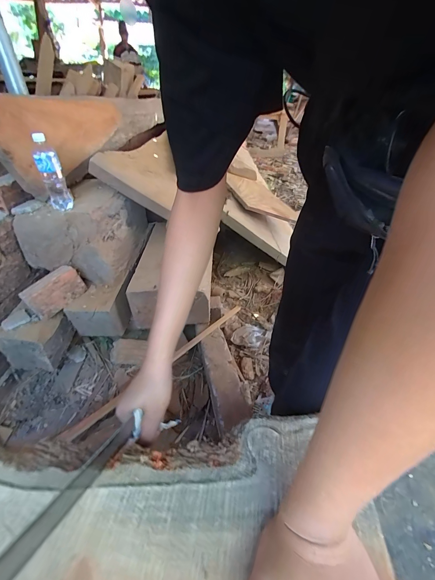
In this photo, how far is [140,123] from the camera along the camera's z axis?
1611mm

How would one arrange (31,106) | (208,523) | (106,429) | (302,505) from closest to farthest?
(302,505)
(208,523)
(106,429)
(31,106)

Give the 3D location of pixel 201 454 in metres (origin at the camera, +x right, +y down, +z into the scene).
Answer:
(-0.016, 0.163, 0.259)

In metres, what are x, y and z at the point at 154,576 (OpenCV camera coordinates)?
(-0.043, 0.196, 0.179)

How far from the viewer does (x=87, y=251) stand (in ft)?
2.985

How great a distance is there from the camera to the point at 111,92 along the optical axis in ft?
5.069

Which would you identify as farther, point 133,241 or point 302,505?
point 133,241

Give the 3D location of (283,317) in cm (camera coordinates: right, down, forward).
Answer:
(16.5, 6.8, 65.8)

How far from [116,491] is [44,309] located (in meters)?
0.798

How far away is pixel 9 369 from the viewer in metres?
0.945

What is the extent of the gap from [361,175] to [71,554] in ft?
1.405

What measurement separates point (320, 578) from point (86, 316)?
0.906 m

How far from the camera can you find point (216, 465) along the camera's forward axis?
24.1 cm

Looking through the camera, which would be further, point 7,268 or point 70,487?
point 7,268

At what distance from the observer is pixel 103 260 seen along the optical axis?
0.929 metres

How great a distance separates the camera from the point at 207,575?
0.593ft

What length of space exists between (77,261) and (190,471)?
871mm

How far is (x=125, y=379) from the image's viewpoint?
1.020 m

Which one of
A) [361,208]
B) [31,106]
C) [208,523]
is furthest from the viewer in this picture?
[31,106]

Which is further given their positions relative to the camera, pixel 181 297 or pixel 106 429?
pixel 106 429

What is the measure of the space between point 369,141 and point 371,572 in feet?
1.222

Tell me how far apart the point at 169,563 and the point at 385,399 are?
0.198 metres

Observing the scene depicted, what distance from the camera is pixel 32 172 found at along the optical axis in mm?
887
